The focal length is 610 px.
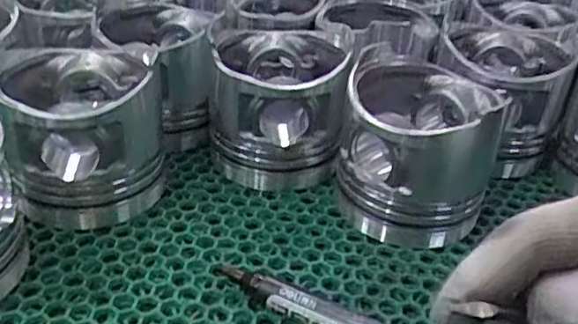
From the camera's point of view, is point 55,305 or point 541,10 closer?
point 55,305

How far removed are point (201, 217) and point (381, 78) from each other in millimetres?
139

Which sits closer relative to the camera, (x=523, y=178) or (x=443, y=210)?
(x=443, y=210)

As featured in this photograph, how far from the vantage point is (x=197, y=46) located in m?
0.390

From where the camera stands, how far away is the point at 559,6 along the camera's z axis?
0.509 meters

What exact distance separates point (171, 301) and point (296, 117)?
127 millimetres

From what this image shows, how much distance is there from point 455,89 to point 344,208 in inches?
3.80

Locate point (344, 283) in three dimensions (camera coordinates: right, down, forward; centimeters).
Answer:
(2.9, 6.4, 32.5)

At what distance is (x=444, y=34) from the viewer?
40.6 centimetres

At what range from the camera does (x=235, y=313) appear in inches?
11.93

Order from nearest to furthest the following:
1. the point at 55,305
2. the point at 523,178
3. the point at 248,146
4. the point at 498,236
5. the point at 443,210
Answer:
the point at 498,236 < the point at 55,305 < the point at 443,210 < the point at 248,146 < the point at 523,178

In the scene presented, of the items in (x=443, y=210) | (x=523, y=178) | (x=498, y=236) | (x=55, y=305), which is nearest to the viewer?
(x=498, y=236)

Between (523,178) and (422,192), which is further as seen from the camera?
(523,178)

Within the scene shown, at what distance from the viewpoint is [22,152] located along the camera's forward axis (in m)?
0.324

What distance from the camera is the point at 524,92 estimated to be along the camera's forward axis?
37.8cm

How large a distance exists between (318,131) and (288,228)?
63mm

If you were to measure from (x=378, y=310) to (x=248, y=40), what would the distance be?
19.7 centimetres

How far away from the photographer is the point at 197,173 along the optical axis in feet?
1.317

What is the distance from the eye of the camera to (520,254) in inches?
8.42

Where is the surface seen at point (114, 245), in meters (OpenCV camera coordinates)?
(-0.096, 0.046, 0.338)

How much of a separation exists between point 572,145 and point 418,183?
132 mm

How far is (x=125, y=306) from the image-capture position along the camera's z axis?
0.988 feet

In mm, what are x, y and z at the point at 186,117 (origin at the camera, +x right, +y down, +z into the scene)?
(-70, -30, 419)
